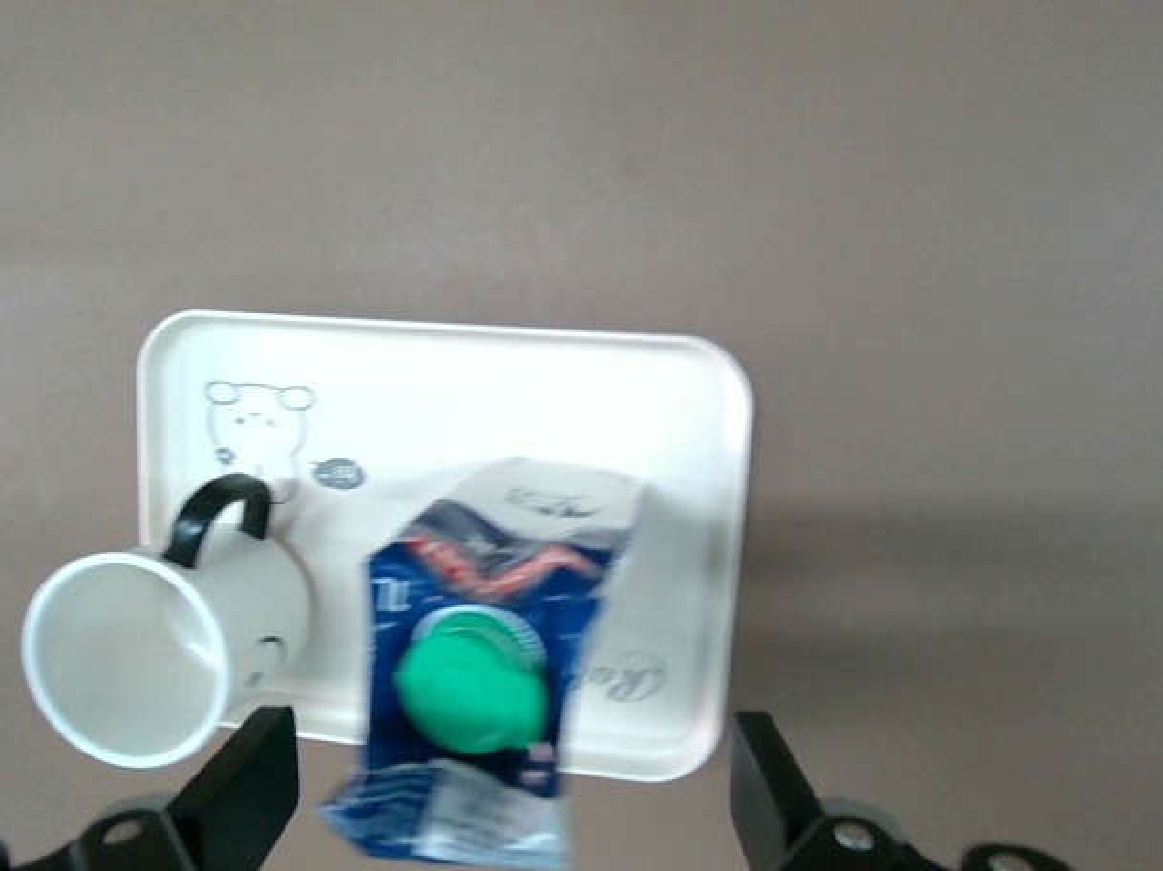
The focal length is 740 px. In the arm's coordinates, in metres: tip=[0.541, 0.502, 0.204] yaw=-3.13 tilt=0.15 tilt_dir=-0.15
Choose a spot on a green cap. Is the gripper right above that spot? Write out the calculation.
Green cap: at (470, 682)
Going straight down, the gripper lands at: (529, 713)
Gap right in the picture ≈ -0.014 m
Gap up in the picture ≈ 0.007 m
Picture right, in the arm's axes = (cos(yaw), sin(yaw)) = (cos(-3.13), sin(-3.13)) = (-1.000, -0.012)
Picture up, in the arm's axes = (-sin(yaw), cos(yaw)) = (0.012, -1.000)
Move = gap right × picture right + gap up × picture up = -0.014 × (-1.000, -0.012) + 0.007 × (0.012, -1.000) = (0.014, -0.007) m
Target = tip + move = (0.541, 0.502) + (0.014, -0.007) = (0.555, 0.495) m
Distance to move = √(0.014² + (-0.007)²) = 0.016 m
Lined up (within 0.02 m)? 0.016 < 0.02, so yes
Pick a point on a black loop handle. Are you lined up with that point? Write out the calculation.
Black loop handle: at (232, 488)
Going straight down, the gripper lands at: (529, 713)
Gap right in the picture ≈ -0.167 m
Gap up in the picture ≈ 0.033 m
Picture right, in the arm's axes = (cos(yaw), sin(yaw)) = (cos(-3.13), sin(-3.13)) = (-1.000, -0.012)
Picture up, in the arm's axes = (-sin(yaw), cos(yaw)) = (0.012, -1.000)
Move = gap right × picture right + gap up × picture up = -0.167 × (-1.000, -0.012) + 0.033 × (0.012, -1.000) = (0.167, -0.031) m
Target = tip + move = (0.541, 0.502) + (0.167, -0.031) = (0.708, 0.471) m
Distance to move = √(0.167² + (-0.031)²) = 0.170 m
Lined up (within 0.02 m)? 0.170 ≥ 0.02, so no
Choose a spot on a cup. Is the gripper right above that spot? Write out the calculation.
Cup: at (148, 640)
Going straight down, the gripper lands at: (529, 713)
Gap right in the picture ≈ -0.232 m
Gap up in the picture ≈ -0.049 m, after correcting for the viewing angle (in raw pixels, the point is above the landing spot)
Picture right, in the arm's axes = (cos(yaw), sin(yaw)) = (cos(-3.13), sin(-3.13)) = (-1.000, -0.012)
Picture up, in the arm's axes = (-sin(yaw), cos(yaw)) = (0.012, -1.000)
Move = gap right × picture right + gap up × picture up = -0.232 × (-1.000, -0.012) + (-0.049) × (0.012, -1.000) = (0.231, 0.052) m
Target = tip + move = (0.541, 0.502) + (0.231, 0.052) = (0.772, 0.554) m
Distance to move = √(0.231² + 0.052²) = 0.237 m
Lined up (within 0.02 m)? 0.237 ≥ 0.02, so no
